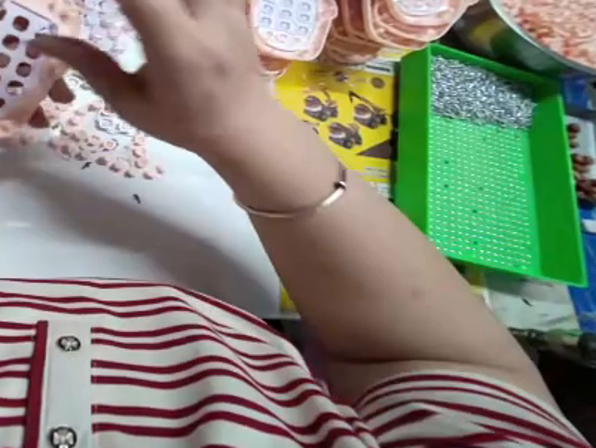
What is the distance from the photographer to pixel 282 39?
1.186 ft

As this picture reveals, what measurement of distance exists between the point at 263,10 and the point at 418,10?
11.3 cm

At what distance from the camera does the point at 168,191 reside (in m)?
0.355

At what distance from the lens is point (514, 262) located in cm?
53.1

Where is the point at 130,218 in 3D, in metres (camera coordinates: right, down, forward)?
(-0.112, 0.002, 0.340)

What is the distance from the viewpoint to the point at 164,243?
35.4cm

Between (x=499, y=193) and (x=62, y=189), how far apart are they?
0.388 meters

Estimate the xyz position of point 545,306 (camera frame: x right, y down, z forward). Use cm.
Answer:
(18.7, 8.0, 56.2)

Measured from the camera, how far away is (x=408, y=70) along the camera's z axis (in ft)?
1.589

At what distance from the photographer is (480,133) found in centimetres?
53.0

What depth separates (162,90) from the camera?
17.8cm

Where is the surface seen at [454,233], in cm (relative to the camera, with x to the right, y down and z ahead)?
(11.6, 0.4, 49.6)

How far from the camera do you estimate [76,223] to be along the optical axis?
31.6 centimetres

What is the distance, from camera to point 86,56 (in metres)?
0.175
